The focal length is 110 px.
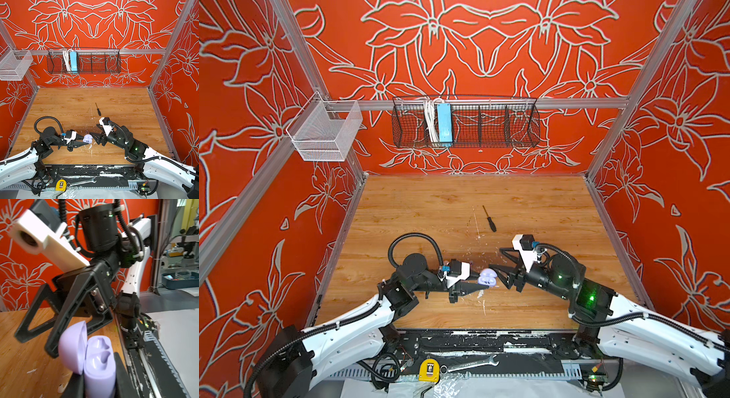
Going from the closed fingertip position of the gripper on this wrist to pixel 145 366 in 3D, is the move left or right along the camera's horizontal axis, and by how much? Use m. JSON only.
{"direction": "right", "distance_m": 0.137}

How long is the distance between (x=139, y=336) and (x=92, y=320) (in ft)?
1.12

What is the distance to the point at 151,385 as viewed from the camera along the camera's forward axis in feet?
0.96

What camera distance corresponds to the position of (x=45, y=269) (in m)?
0.67

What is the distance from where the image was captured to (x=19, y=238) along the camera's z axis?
0.396 feet

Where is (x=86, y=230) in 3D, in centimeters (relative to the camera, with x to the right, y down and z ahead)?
(-2.1, -10.5, 17.9)

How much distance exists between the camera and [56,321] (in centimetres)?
10.4

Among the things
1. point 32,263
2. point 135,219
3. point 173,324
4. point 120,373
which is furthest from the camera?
point 32,263

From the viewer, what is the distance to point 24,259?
63.8cm

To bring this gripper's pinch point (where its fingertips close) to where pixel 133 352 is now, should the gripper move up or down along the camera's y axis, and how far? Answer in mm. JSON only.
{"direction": "down", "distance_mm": 119}

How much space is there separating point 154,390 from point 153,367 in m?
0.06

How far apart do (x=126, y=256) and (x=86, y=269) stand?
134 millimetres

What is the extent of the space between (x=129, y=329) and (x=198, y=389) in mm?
224

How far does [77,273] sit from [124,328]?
14.44 inches

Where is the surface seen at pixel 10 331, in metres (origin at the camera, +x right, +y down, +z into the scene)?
(-0.420, 0.145, 0.530)

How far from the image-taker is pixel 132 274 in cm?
40.4

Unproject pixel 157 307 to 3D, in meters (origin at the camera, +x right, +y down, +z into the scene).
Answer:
(0.301, 0.044, 0.576)

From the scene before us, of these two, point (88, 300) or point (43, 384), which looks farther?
point (43, 384)

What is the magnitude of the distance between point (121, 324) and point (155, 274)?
41.3 centimetres

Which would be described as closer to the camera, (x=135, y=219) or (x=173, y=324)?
(x=135, y=219)

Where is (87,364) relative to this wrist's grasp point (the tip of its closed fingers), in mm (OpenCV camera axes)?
(-6, -10, -26)

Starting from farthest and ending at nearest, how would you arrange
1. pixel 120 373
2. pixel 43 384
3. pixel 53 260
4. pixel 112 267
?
pixel 43 384 > pixel 112 267 > pixel 53 260 > pixel 120 373

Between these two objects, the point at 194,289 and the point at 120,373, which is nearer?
the point at 120,373

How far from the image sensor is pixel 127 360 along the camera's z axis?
35.5 cm

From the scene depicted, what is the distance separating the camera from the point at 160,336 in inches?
16.46

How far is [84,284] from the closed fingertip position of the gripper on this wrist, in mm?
65

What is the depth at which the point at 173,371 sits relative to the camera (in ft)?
1.03
